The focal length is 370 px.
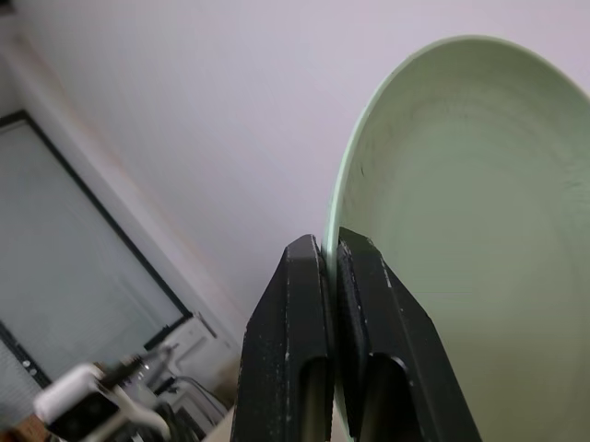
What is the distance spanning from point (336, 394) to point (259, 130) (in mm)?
845

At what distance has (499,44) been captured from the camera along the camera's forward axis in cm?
13.7

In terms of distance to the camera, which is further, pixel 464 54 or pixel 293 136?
pixel 293 136

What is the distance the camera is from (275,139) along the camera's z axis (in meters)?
0.862

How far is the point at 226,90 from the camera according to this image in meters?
0.872

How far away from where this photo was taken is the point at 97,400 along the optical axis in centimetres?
25.9

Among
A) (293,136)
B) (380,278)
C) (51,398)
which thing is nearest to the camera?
(380,278)

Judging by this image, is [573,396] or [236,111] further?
[236,111]

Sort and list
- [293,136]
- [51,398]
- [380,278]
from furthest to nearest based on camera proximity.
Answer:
[293,136], [51,398], [380,278]

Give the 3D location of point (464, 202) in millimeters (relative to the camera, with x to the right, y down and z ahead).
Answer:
(69, -7, 143)

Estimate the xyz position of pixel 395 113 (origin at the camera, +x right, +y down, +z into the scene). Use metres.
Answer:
(0.036, -0.037, 0.125)

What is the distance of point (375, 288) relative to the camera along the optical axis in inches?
2.69

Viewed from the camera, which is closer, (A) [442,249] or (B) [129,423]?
(A) [442,249]

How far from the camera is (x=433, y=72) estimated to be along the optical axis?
130mm

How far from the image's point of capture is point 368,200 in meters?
0.120

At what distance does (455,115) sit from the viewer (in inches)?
5.66

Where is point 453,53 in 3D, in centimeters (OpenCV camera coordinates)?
(5.9, -6.0, 13.0)

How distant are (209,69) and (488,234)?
856 mm

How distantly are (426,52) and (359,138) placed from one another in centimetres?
4.9

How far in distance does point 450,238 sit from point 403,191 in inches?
1.06

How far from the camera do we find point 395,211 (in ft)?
0.419

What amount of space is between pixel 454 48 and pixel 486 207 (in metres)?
0.064

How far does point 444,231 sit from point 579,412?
8.8 centimetres
